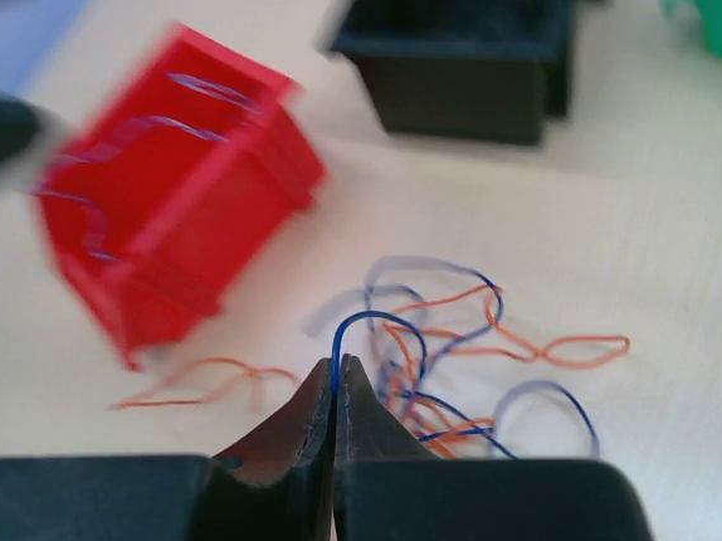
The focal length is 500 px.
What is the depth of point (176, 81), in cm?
32.1
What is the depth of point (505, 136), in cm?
27.8
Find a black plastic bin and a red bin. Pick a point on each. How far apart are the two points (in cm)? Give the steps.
Black plastic bin: at (450, 68), depth ≈ 24.0 cm
Red bin: at (219, 150), depth ≈ 25.4 cm
Difference across the image ≈ 12.1 cm
Depth difference = 25.4 - 24.0 = 1.4 cm
Straight-line distance = √(difference across the image² + depth difference²) = √(12.1² + 1.4²) = 12.2 cm
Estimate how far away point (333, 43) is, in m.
0.25
